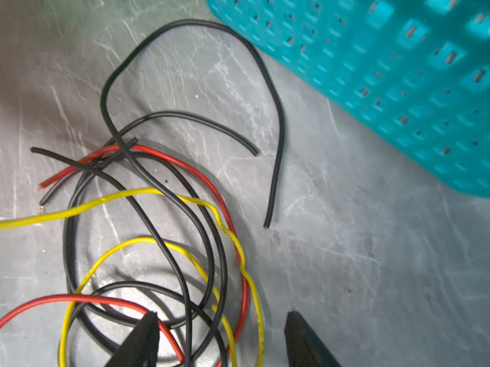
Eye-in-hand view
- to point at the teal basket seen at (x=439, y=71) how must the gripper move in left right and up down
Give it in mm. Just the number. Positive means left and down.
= -65, -89
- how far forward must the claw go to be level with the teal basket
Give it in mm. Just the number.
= 16
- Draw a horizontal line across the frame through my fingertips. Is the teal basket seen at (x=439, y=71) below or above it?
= above
